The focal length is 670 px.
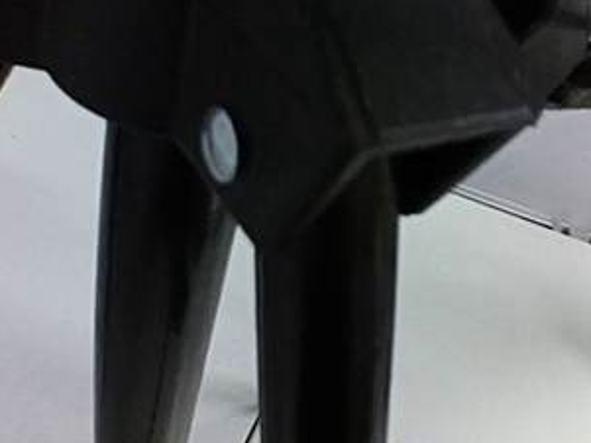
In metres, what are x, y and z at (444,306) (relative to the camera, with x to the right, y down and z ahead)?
(0.102, 0.060, 0.452)

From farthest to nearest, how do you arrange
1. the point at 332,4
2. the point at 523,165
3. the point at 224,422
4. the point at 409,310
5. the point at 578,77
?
the point at 523,165
the point at 409,310
the point at 224,422
the point at 578,77
the point at 332,4

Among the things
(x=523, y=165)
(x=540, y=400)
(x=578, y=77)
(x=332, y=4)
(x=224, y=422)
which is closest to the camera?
(x=332, y=4)

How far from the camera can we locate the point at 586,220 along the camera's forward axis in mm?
594

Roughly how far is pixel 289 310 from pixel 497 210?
0.527m

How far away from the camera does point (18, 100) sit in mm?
515

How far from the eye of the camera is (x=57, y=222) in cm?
42.8

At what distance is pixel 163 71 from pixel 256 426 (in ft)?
1.034

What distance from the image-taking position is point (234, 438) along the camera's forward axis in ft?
1.124

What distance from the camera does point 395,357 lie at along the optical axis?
409 mm

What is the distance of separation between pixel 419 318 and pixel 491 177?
0.210m

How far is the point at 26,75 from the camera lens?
546 mm

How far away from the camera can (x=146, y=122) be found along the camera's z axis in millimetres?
62

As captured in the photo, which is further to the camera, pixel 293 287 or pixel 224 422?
pixel 224 422

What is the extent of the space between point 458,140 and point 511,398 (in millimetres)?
392

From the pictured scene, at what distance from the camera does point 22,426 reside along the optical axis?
314 millimetres

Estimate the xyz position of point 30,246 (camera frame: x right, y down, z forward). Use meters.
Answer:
(-0.169, 0.018, 0.407)

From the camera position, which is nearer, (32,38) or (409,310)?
(32,38)

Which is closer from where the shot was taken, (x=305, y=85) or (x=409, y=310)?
(x=305, y=85)

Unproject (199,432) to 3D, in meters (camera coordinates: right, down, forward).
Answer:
(-0.051, 0.112, 0.340)

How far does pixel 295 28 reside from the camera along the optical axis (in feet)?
0.151

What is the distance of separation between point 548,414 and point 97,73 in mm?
404

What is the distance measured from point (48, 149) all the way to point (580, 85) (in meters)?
0.451
